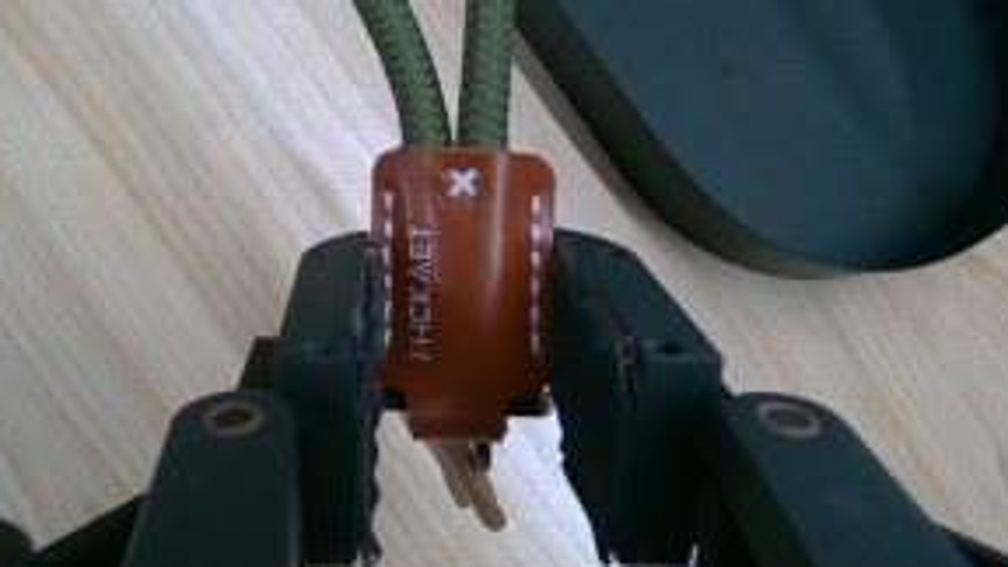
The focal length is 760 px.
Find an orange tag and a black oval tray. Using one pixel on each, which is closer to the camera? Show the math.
Orange tag: pixel (463, 201), depth ≈ 9.2 cm
Black oval tray: pixel (803, 8), depth ≈ 25.5 cm
Comparison: 9.2 < 25.5
Closer to the camera: orange tag
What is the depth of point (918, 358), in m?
0.243
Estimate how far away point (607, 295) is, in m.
0.085
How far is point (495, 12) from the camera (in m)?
0.096
